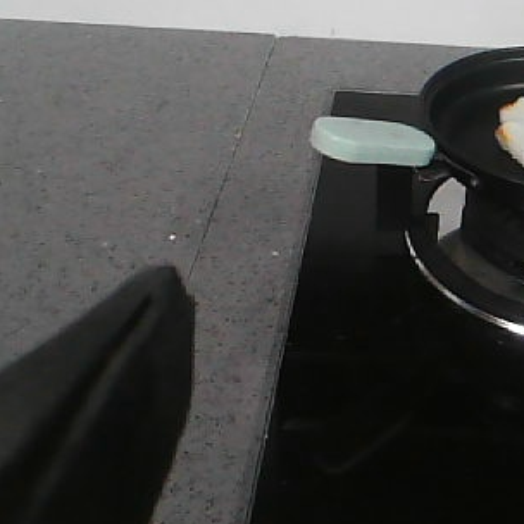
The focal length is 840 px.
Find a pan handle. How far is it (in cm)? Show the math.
Pixel: (345, 140)
Edges: (310, 137), (436, 147)
Apparent span = √((436 − 310)² + (147 − 137)²) = 126 px
Actual span ≈ 6.2 cm
Distance from the camera = focal length × actual span / apparent span = 840 × 6.2 / 126 = 41.3 cm
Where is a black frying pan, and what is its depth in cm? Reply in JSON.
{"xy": [464, 97], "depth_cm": 50.0}
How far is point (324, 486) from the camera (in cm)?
36.0
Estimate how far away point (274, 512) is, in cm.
34.9
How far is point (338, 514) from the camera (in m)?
0.35
